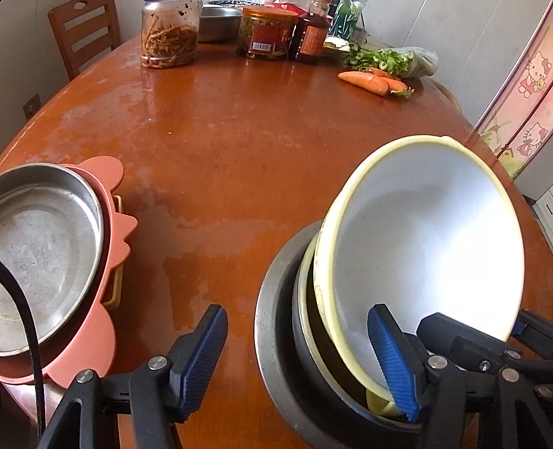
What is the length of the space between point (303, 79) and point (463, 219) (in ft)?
1.173

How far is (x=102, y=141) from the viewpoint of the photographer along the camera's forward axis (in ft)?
0.728

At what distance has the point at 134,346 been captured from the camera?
127 millimetres

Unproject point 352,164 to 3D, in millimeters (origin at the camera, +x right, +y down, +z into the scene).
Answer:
(78, -63, 263)

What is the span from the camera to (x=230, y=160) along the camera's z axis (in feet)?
0.758

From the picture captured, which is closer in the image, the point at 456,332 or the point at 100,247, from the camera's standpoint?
the point at 456,332

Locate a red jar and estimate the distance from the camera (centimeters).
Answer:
[266,33], 36.9 centimeters

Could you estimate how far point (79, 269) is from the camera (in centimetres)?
13.0

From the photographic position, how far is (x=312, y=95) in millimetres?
351

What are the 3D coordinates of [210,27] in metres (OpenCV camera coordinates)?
(-0.137, -0.383, 0.406)

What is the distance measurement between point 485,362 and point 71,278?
0.707ft

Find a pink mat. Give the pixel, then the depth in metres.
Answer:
(102, 353), 0.090 metres

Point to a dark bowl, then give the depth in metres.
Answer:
(329,384), 0.085 metres

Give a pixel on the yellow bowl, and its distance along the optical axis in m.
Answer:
(425,249), 0.126 m

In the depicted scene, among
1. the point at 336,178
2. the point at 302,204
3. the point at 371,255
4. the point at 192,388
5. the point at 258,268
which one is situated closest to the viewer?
the point at 192,388

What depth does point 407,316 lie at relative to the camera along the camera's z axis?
0.121 metres

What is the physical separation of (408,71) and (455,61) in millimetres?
967

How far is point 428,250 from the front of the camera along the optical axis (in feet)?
0.411

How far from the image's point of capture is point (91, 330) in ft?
0.311

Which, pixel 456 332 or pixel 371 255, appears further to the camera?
pixel 371 255

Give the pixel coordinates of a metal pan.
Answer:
[24,258]

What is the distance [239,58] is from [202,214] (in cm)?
35.3

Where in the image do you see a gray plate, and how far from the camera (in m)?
(272,353), 0.101 m
